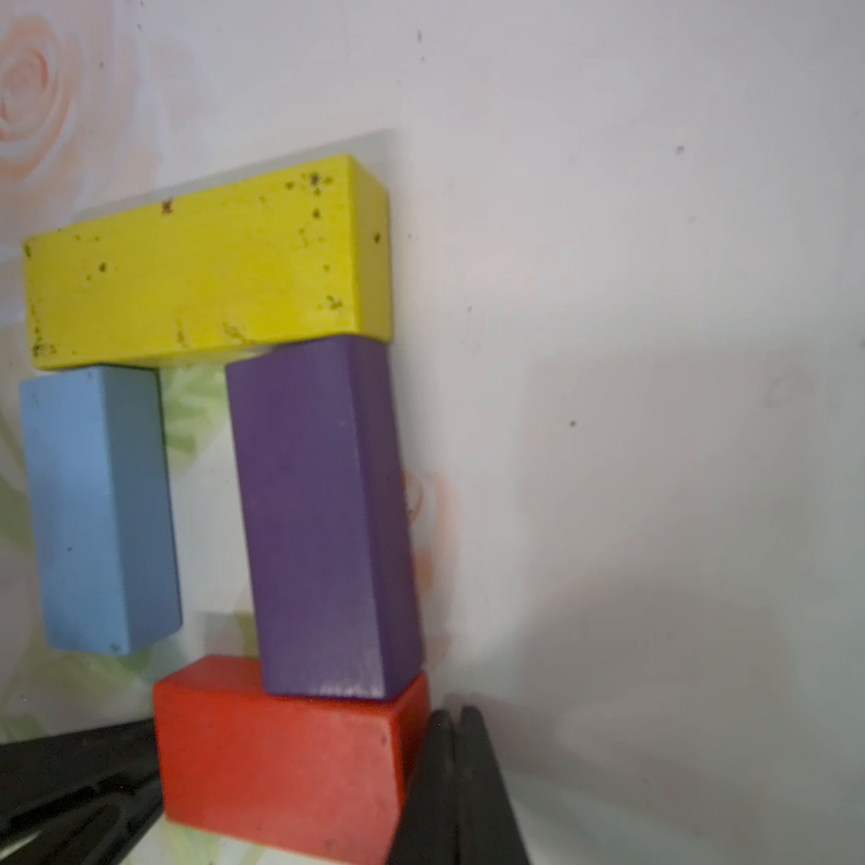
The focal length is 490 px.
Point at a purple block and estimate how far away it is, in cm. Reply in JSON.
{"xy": [312, 394], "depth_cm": 8.9}
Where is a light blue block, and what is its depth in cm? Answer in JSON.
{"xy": [93, 424], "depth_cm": 11.0}
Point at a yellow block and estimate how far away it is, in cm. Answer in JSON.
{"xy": [205, 275], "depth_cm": 9.7}
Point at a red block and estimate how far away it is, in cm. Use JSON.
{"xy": [283, 771], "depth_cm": 9.5}
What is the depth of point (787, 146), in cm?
7.5
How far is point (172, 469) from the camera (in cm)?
12.3
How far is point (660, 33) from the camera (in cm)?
7.9
